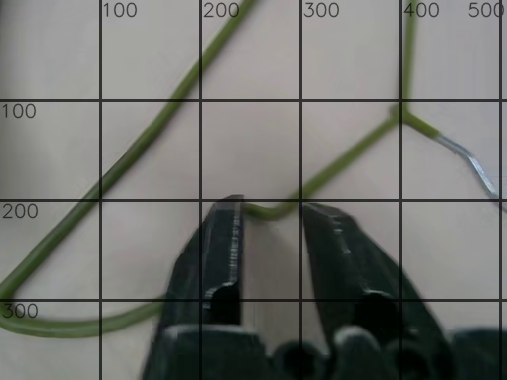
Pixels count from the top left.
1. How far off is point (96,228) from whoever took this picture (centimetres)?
Around 10.7 cm.
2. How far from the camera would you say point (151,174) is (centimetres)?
Around 11.5 cm.
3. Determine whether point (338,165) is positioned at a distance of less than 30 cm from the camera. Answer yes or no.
Yes.
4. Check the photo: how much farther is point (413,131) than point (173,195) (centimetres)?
Around 2.7 cm.
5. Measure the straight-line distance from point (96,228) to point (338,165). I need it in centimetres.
Around 9.5 cm.
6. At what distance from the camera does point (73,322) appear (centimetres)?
Around 10.1 cm.
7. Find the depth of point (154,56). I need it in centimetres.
Around 12.6 cm.
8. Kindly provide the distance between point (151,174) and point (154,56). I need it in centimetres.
Around 5.0 cm.
